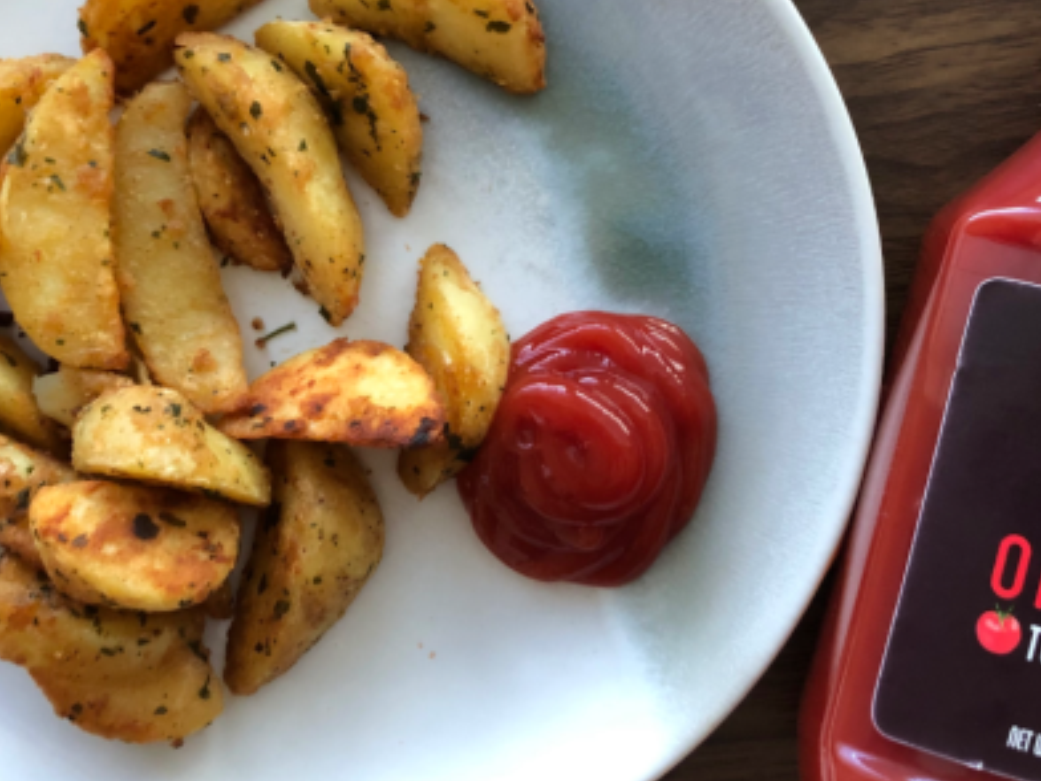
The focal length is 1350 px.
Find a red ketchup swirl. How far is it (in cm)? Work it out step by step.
Position in the image: (593, 450)
Endpoints: (529, 575), (659, 320)
Span in pixels = √((659 - 529)² + (575 - 320)²) = 286 px
Actual span ≈ 5.1 cm
Distance from the camera = focal length · actual span / span in pixels = 1350 · 5.1 / 286 = 24.1 cm
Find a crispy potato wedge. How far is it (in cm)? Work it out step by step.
Position in the image: (171, 256)
Endpoints: (136, 94), (203, 410)
Span in pixels = √((203 - 136)² + (410 - 94)²) = 323 px
Actual span ≈ 5.6 cm
Distance from the camera = focal length · actual span / span in pixels = 1350 · 5.6 / 323 = 23.4 cm
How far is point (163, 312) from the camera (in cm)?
23.3
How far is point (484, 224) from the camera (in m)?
0.25
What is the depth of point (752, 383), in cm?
25.1
